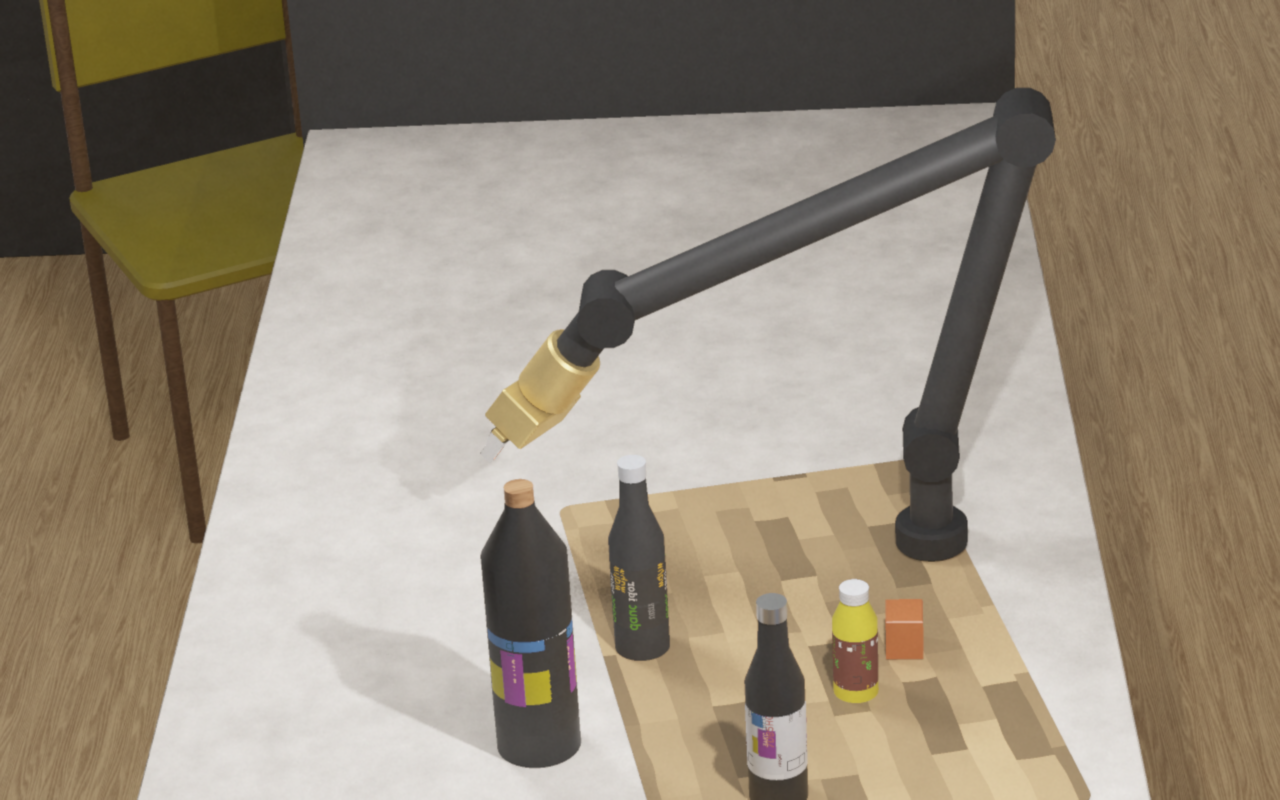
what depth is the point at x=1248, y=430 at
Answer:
5.18 meters
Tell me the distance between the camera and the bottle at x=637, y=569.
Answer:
3.38 meters
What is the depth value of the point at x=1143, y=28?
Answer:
6.63 meters
